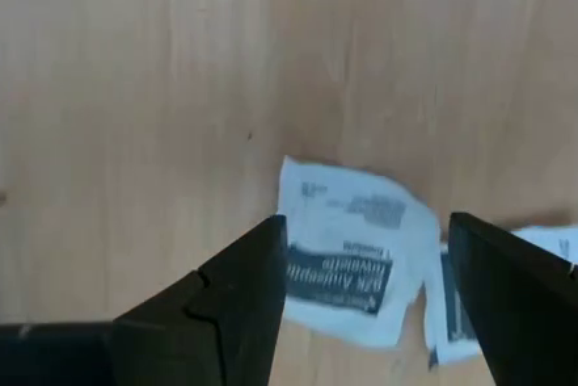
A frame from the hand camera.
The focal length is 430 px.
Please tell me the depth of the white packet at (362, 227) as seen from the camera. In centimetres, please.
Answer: 12.4 cm
